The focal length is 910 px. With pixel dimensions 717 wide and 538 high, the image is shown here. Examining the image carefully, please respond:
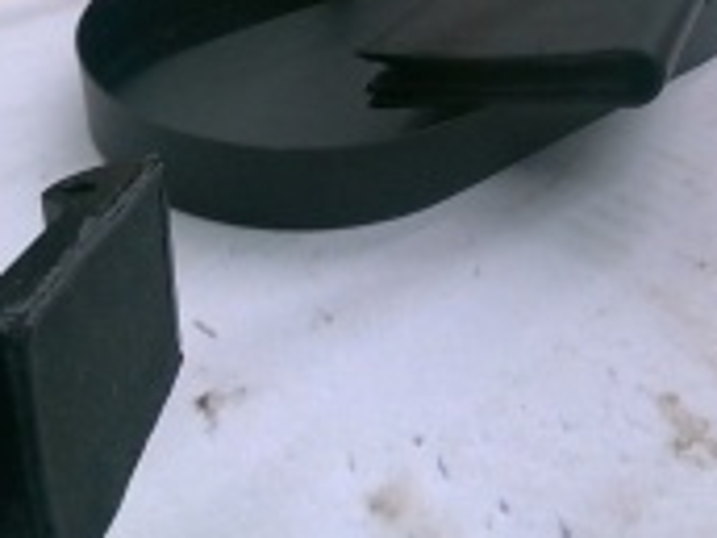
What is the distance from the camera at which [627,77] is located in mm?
247

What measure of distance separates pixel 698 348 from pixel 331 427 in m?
0.100

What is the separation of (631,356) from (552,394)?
2.6 centimetres

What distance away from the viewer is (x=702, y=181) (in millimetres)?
296

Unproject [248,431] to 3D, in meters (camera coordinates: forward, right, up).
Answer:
(0.218, -0.026, -0.038)

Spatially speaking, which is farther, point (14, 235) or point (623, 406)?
point (14, 235)

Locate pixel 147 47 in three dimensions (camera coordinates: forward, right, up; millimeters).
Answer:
(346, -81, 85)

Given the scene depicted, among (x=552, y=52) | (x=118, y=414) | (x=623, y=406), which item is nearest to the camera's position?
(x=118, y=414)

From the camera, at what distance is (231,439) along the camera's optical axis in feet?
0.707

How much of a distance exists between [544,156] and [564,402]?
107 millimetres

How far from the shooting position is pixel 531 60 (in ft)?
0.840

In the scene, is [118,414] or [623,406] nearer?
[118,414]

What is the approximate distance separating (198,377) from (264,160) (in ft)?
0.209

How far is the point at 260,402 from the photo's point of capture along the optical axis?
0.224 metres

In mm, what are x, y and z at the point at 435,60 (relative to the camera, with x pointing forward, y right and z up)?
(269, 23, 63)

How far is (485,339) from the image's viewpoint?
0.789 feet

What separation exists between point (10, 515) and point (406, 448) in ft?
0.480

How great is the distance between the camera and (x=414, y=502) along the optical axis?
20.3 centimetres

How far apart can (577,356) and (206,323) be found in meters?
0.098

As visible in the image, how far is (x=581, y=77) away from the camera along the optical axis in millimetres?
254

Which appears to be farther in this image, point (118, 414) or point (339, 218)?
point (339, 218)

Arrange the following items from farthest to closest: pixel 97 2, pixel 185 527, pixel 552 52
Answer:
pixel 97 2
pixel 552 52
pixel 185 527

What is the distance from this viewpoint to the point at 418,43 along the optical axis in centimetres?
28.0
